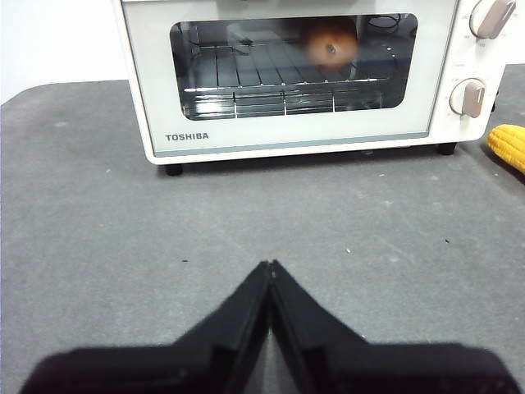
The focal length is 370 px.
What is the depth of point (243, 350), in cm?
7.9
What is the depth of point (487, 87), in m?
0.37
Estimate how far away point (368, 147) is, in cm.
39.6
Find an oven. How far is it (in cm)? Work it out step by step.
Pixel: (338, 52)
Edge pixels: (130, 82), (499, 82)
Apparent span = 499 - 130 = 369 px
True span ≈ 35.5 cm
Depth = focal length * true span / apparent span = 370 * 35.5 / 369 = 35.6 cm
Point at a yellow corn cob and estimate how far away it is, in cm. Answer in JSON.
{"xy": [505, 139], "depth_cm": 40.7}
